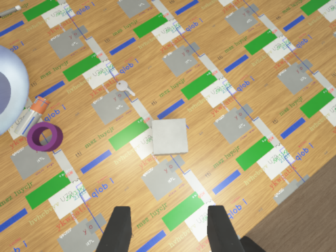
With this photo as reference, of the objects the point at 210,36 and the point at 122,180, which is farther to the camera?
the point at 210,36

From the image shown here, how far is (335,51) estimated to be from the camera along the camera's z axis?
0.37 m

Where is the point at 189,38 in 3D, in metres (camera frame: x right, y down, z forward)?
(0.044, -0.173, 0.372)

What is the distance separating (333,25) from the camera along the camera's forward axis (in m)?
0.39

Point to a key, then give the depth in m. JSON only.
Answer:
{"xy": [124, 87], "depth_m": 0.343}

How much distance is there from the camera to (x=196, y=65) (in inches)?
14.17

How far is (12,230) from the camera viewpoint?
11.51 inches

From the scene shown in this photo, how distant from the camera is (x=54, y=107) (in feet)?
1.10

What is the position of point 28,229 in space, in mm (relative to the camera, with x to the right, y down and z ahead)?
(-217, 163, 293)

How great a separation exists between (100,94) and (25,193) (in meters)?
0.20

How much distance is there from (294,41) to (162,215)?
16.45 inches

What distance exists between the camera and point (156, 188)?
31.1cm

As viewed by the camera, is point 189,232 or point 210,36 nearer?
point 189,232

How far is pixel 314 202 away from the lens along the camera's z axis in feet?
3.05

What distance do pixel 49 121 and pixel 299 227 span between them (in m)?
1.14

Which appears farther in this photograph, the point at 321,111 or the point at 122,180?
the point at 321,111

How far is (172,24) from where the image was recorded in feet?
1.24

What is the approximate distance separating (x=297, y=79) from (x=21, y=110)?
0.50 meters

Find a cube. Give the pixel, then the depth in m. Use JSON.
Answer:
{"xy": [169, 137], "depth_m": 0.277}

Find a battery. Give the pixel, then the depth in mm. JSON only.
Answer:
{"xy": [32, 116], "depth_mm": 311}
